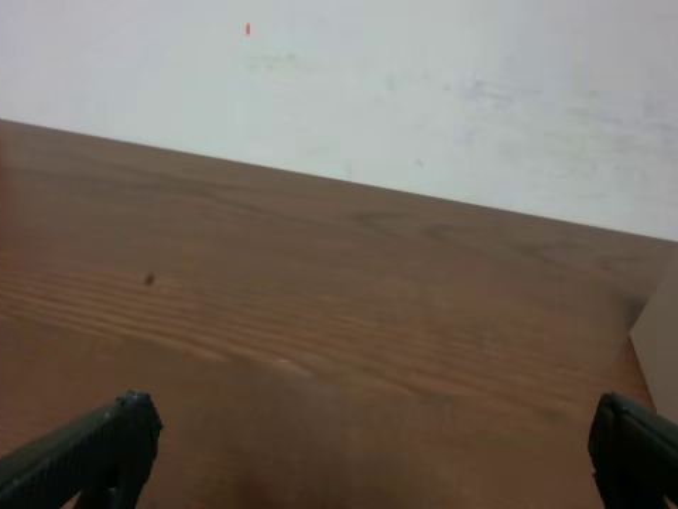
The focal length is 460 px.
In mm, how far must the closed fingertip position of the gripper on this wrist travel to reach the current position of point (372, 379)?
241

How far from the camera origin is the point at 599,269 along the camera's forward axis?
51.1cm

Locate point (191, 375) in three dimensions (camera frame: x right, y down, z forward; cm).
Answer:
(-9.9, 8.1, 31.3)

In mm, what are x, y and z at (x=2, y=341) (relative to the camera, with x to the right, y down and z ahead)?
(-226, 59, 320)

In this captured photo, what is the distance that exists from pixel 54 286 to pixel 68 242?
0.221 feet

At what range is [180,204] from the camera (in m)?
0.51

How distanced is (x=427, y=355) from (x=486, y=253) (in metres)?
0.20

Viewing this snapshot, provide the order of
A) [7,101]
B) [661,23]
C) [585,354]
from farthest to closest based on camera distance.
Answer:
[7,101] → [661,23] → [585,354]

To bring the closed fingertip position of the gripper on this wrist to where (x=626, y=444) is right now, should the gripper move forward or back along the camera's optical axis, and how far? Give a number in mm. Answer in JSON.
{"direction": "back", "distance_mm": 21}

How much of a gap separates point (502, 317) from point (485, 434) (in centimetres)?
13.9

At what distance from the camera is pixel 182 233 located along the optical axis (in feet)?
1.52

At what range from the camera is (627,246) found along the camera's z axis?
0.57 meters

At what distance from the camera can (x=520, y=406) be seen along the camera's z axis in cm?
32.3

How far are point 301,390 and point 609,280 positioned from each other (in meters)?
0.38

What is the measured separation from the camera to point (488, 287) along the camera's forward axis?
450mm

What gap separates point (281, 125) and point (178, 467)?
451 mm

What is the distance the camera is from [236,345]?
0.34 metres

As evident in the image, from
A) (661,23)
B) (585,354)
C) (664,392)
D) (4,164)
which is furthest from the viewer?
(4,164)

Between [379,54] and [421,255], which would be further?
[379,54]

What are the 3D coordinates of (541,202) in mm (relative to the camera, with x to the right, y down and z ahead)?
(276, -70, 607)

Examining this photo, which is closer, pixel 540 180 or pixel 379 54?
pixel 379 54

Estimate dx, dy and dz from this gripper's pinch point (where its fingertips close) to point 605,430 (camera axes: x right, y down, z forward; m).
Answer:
(0.044, -0.002, -0.014)

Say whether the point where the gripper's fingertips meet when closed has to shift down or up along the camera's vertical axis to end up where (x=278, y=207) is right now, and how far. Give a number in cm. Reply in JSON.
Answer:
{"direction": "up", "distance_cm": 8.9}

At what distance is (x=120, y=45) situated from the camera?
0.58m

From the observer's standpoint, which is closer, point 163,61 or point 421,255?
point 421,255

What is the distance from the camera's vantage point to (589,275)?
498 mm

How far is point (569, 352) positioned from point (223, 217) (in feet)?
1.20
